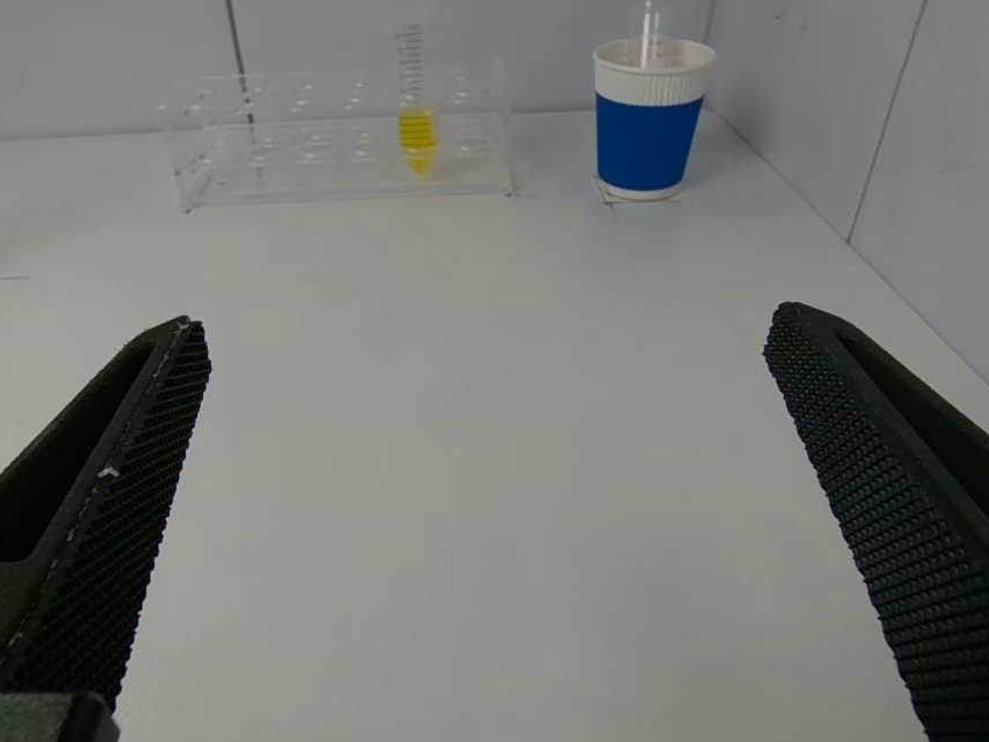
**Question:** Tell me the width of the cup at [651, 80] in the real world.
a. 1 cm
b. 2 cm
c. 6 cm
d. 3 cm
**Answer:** c

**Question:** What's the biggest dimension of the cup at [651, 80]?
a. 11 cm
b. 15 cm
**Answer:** a

